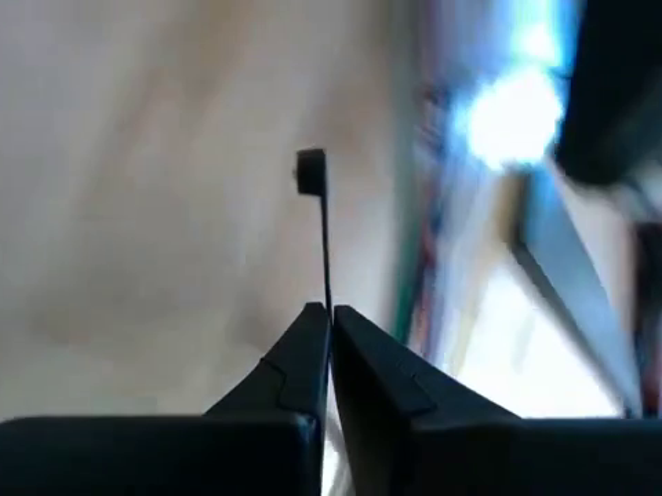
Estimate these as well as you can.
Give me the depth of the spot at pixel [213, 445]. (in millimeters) Maybe 33 millimeters.
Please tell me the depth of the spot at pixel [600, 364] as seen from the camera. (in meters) Close to 0.374 meters.
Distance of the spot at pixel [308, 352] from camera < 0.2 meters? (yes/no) Yes
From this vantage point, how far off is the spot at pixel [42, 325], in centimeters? Around 7.1 centimeters.
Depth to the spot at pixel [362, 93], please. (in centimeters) About 13.7 centimeters.
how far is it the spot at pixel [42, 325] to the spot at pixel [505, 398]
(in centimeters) Around 21.4 centimeters.
